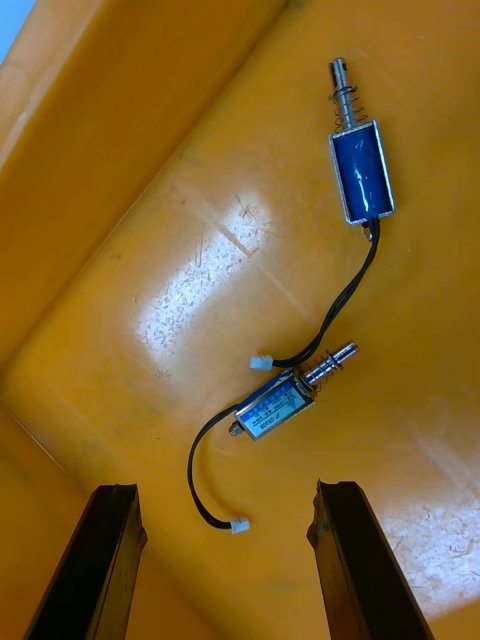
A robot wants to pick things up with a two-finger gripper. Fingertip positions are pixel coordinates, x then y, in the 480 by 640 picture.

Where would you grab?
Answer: [[299, 197], [426, 190]]

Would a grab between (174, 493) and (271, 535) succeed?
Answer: No

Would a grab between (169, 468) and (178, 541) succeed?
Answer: No

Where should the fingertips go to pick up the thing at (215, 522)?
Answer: [[215, 539], [227, 490]]

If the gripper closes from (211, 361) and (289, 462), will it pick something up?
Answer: Yes

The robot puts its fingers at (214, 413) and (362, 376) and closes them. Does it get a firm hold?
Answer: Yes

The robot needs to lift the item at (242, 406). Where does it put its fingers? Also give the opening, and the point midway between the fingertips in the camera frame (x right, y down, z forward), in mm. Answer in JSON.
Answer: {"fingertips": [[245, 327], [315, 425]], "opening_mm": 49, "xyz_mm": [20, 27, 158]}

